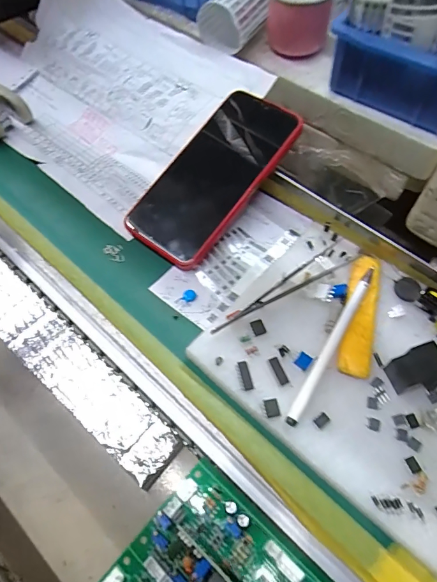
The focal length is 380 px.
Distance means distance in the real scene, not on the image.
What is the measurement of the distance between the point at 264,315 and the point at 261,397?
56mm

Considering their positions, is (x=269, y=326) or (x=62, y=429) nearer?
(x=269, y=326)

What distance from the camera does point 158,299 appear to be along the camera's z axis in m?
0.295

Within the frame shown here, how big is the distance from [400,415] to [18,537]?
31.9cm

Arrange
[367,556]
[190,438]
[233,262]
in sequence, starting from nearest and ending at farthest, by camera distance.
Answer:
1. [367,556]
2. [190,438]
3. [233,262]

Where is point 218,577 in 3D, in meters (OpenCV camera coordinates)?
(0.000, 0.144, 0.193)

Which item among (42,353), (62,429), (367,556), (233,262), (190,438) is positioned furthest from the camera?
(42,353)

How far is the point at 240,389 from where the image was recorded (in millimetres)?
246

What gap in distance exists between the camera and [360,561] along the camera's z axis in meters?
0.211

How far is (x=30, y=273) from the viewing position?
1.029ft

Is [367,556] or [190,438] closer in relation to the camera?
[367,556]

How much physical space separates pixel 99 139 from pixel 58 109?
7.5 cm

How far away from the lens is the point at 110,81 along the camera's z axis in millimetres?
386

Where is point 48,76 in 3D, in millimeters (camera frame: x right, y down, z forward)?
(-187, -237, 421)

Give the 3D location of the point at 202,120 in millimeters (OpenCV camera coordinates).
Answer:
(-14, -153, 341)

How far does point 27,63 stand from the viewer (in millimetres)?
423

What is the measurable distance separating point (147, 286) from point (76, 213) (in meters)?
0.105

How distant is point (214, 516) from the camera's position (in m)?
0.232

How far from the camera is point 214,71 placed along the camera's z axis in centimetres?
36.3

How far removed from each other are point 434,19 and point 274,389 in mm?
286

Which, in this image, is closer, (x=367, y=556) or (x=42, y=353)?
(x=367, y=556)

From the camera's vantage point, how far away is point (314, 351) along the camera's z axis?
0.263 m

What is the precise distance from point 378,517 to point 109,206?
30.1 centimetres
